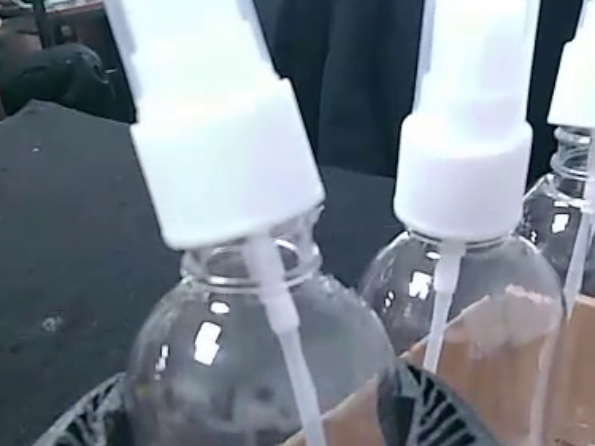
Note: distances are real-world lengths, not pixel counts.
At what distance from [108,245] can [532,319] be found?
0.738 ft

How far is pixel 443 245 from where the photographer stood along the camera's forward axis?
12.8 cm

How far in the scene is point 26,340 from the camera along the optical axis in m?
0.263

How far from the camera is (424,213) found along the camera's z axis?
0.125m

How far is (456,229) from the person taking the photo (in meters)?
0.125

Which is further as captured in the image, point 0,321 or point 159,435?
point 0,321

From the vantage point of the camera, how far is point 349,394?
0.361ft

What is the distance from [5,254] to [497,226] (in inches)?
10.03

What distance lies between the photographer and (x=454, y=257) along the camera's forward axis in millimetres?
128

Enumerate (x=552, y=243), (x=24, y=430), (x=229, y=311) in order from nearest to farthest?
(x=229, y=311) → (x=552, y=243) → (x=24, y=430)

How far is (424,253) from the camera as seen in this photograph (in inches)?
5.16

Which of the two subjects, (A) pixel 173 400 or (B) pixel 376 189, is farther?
(B) pixel 376 189

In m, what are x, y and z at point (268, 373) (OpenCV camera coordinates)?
(-0.004, 0.023, 0.106)

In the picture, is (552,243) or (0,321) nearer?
(552,243)

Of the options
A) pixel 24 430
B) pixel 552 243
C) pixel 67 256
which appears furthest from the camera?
pixel 67 256

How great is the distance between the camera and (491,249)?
12.9 centimetres

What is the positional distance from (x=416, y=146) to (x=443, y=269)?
2.2 cm

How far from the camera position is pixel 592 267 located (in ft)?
0.526

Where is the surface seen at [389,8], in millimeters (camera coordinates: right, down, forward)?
(70, -161, 555)

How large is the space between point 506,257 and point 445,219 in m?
0.016

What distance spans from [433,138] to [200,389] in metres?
0.056

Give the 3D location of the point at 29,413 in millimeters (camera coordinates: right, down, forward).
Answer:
(-86, 61, 228)
